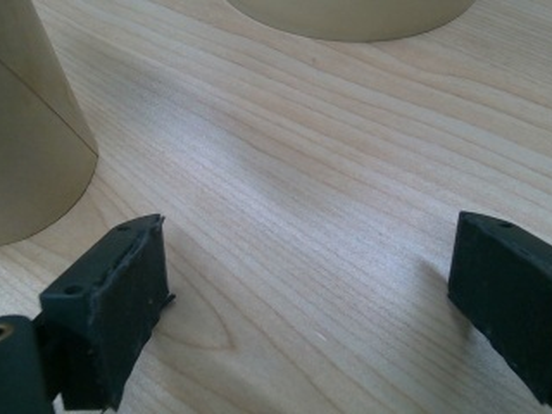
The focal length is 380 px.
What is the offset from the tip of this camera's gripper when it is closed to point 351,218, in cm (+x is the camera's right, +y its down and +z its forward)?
(1.4, -0.3, 0.1)

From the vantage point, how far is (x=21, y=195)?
3.80 inches

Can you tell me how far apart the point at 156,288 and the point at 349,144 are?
79mm

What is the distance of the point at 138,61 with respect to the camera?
148 mm

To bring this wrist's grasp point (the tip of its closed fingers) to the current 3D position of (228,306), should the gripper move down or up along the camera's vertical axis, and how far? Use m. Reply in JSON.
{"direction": "down", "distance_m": 0.020}

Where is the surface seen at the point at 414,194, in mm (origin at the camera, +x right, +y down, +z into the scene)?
(44, -4, 118)

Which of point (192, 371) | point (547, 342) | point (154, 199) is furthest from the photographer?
point (154, 199)

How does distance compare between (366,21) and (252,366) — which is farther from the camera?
(366,21)

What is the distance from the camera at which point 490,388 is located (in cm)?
9.0

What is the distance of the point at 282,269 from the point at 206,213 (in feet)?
0.096

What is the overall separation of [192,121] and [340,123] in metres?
0.052

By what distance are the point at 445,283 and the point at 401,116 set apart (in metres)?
0.061

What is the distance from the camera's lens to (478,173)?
0.398 ft

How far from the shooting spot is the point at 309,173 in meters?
0.122

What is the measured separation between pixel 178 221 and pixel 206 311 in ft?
0.095

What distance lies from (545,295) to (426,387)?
4.2cm

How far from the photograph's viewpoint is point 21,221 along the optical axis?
10.3 cm

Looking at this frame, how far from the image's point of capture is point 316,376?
0.091 metres

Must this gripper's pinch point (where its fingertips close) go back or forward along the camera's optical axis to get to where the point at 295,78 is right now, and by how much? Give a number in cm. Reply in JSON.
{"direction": "forward", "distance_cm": 3.1}

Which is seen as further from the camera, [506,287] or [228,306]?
[228,306]

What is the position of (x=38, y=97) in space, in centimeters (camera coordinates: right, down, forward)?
(-5.7, -2.6, 8.9)

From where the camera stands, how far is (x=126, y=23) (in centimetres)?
16.0

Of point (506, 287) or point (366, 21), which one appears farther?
point (366, 21)

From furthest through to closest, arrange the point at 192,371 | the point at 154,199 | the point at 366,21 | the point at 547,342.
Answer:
1. the point at 366,21
2. the point at 154,199
3. the point at 192,371
4. the point at 547,342

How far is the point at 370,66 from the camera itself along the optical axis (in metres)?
0.146

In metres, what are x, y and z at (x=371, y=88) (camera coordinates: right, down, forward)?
(0.036, -0.044, 0.140)

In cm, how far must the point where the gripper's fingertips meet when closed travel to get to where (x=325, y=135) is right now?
3.6
